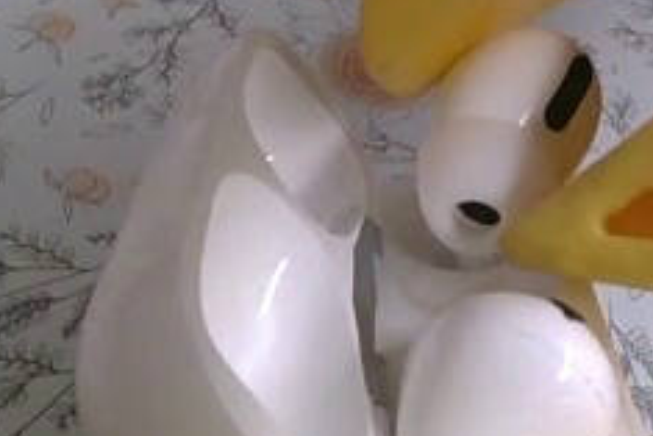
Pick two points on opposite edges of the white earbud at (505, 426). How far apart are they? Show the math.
Physical size ≈ 1.5 cm
Edge pixels: (395, 426), (612, 426)
Size in pixels = 612 - 395 = 217 px
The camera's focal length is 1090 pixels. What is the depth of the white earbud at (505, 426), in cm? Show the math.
Distance = focal length * physical size / size in pixels = 1090 * 1.5 / 217 = 7.5 cm
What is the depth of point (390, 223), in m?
0.10
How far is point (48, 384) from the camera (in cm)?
25.6
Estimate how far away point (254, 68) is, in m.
0.09
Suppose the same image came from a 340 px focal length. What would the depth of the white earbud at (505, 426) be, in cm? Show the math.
Distance = focal length * physical size / size in pixels = 340 * 1.5 / 217 = 2.4 cm
